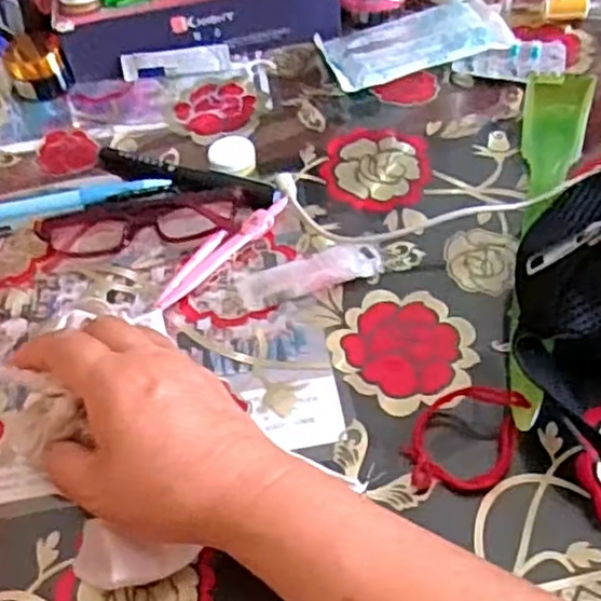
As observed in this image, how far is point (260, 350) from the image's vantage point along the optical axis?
0.399 m

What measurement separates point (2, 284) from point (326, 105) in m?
0.252

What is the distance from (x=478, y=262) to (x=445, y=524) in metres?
0.164

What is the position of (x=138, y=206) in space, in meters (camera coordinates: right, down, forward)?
(-0.104, -0.060, 0.471)

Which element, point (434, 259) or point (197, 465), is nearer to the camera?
point (197, 465)

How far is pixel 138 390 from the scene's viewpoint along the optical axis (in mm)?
297

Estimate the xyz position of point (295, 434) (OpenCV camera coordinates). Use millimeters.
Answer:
(-3, 68, 364)

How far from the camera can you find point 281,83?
548mm

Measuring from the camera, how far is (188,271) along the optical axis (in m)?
0.438

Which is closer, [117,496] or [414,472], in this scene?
[117,496]

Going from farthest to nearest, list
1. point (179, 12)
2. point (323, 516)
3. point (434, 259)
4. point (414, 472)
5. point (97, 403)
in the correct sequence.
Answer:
point (179, 12), point (434, 259), point (414, 472), point (97, 403), point (323, 516)

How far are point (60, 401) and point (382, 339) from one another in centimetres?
16.9

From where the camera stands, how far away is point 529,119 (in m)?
0.493

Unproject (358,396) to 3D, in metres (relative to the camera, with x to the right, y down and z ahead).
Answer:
(0.030, 0.050, 0.375)

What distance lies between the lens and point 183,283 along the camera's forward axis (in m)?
0.433

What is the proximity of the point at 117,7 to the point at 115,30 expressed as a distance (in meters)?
0.017

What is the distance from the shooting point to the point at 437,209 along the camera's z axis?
1.486 ft

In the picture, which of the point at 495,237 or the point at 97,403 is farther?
the point at 495,237

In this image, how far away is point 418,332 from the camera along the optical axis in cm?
39.5

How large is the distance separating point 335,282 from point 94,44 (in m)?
0.290

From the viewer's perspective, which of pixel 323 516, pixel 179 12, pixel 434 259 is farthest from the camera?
pixel 179 12

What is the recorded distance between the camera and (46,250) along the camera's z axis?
1.509ft

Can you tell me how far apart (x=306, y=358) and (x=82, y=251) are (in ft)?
0.544
